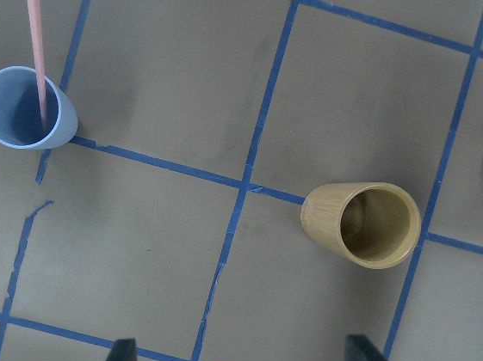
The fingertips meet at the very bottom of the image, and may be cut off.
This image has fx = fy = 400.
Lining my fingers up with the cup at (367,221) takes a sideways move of 178 mm to the right.
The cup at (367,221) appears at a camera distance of 483 mm.
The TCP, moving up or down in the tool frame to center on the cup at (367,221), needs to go 4 mm up.
